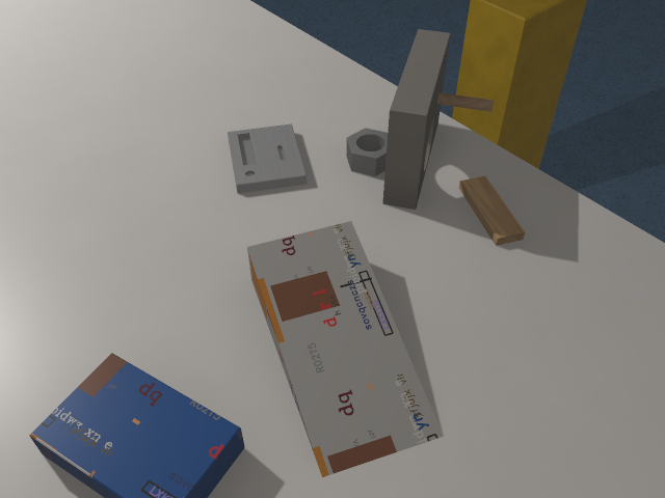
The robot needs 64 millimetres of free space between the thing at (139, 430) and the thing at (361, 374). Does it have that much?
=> Nope.
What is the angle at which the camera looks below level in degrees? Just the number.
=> 46
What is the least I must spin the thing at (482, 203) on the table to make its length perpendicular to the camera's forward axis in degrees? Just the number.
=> 74
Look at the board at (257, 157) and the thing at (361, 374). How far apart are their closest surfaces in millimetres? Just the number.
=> 91
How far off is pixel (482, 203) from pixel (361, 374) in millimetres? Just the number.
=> 196
